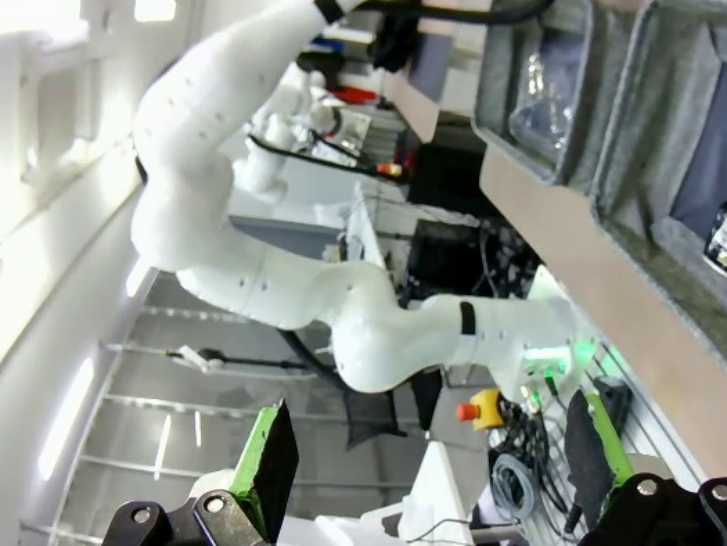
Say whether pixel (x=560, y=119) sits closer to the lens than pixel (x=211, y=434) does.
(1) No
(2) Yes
(2)
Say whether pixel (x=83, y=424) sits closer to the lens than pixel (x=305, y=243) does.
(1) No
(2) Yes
(2)
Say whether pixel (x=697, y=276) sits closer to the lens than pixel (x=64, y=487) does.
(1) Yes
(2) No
(1)
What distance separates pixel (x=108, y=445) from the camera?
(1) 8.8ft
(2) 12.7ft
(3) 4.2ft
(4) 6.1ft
(1)
